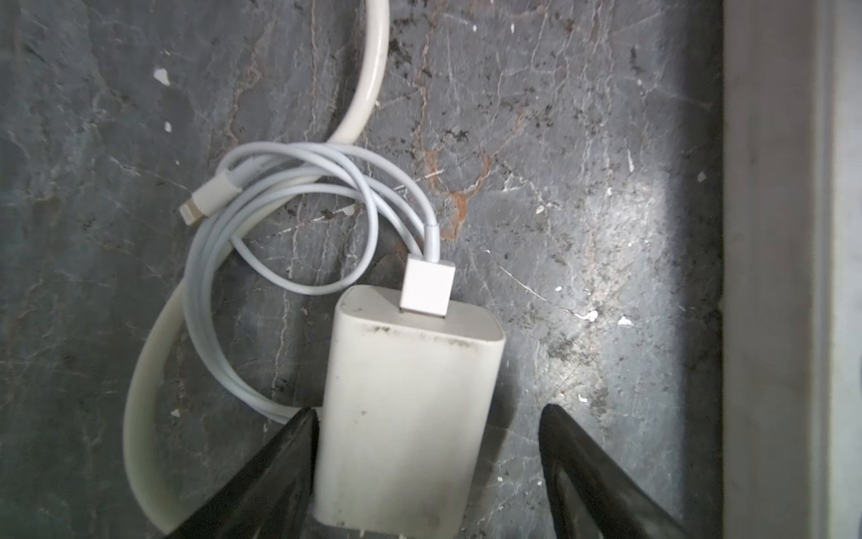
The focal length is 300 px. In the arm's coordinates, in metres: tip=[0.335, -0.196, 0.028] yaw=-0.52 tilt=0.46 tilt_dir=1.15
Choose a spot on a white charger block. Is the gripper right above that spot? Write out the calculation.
White charger block: at (405, 396)
Where the gripper would land: (428, 429)
Error right in the picture ~ -0.005 m
Error up in the picture ~ 0.015 m
Picture right, in the arm's axes = (cos(yaw), sin(yaw)) = (cos(-0.52), sin(-0.52)) = (0.868, -0.497)
Picture up, in the arm's axes = (-sin(yaw), cos(yaw)) = (0.497, 0.868)
Move = error right * picture right + error up * picture up = -0.005 * (0.868, -0.497) + 0.015 * (0.497, 0.868) = (0.003, 0.016) m
Target = tip + move = (0.335, -0.196) + (0.003, 0.016) = (0.338, -0.180) m
Distance to move = sqrt(0.003**2 + 0.016**2) = 0.016 m
Lined up (within 0.02 m)? 0.016 < 0.02, so yes
